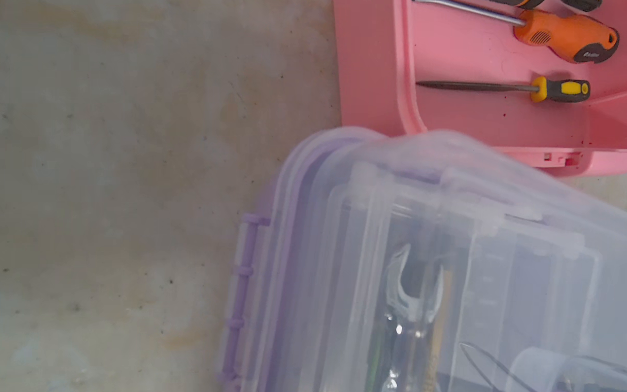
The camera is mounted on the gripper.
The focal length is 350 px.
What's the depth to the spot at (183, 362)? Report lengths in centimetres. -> Roughly 16.7 cm from the viewpoint.
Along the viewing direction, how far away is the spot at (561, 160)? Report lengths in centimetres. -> Depth: 17.2 cm.
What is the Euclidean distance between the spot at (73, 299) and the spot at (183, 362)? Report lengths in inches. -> About 2.0 in.
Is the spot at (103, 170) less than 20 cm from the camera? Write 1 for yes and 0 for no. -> 1
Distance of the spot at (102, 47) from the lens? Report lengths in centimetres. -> Depth: 16.2 cm.
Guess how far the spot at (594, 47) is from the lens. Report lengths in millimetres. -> 247 mm or so.
